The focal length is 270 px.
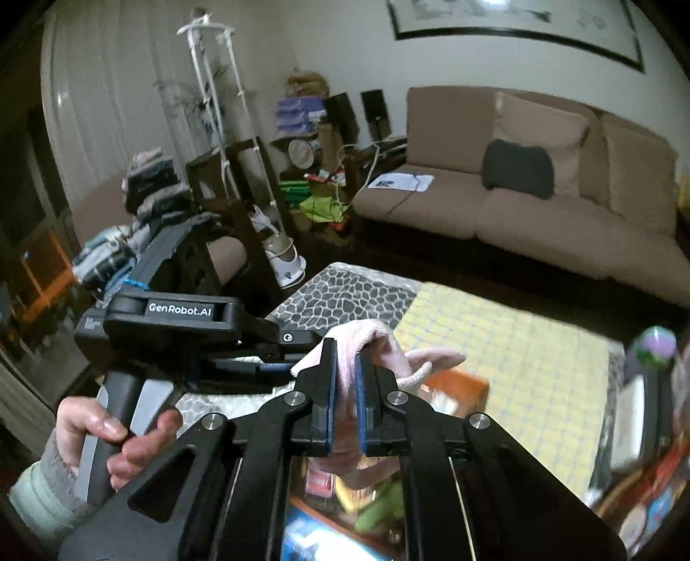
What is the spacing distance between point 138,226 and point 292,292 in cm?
88.9

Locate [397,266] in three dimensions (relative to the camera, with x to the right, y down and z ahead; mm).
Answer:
(277, -63, 1334)

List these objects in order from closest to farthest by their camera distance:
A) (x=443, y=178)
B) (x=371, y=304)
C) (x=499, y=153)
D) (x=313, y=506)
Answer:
(x=313, y=506) < (x=371, y=304) < (x=499, y=153) < (x=443, y=178)

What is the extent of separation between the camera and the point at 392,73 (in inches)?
53.42

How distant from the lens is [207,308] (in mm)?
119

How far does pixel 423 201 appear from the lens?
1103mm

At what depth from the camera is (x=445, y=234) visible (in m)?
1.064

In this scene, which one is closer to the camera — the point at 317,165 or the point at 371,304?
the point at 371,304

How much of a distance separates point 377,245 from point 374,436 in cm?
133.9

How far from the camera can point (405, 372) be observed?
0.128 meters

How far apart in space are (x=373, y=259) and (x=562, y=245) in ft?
3.119

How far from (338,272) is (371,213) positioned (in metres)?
0.538

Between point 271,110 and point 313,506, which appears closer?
point 313,506

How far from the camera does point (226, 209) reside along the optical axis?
41.32 inches

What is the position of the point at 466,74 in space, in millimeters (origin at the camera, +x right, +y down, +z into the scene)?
(735, -1222, 1112)

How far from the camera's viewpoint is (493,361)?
0.472m

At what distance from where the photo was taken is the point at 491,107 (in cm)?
103.6
